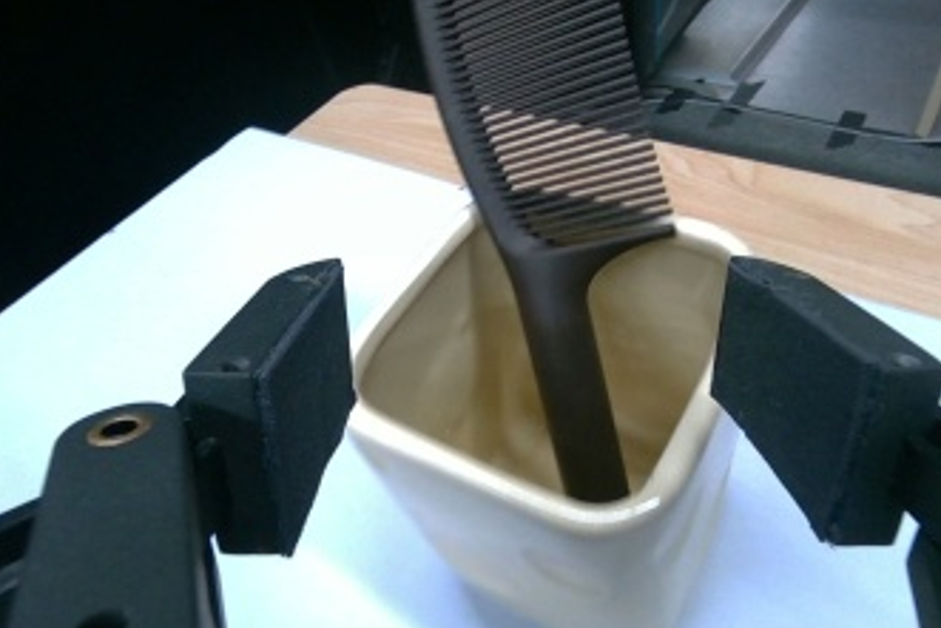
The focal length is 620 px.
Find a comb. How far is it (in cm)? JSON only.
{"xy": [524, 32], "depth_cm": 15.0}
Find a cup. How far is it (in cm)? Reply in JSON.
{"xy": [587, 564], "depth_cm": 12.2}
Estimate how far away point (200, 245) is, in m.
0.372
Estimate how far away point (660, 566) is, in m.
0.130
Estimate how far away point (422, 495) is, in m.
0.145
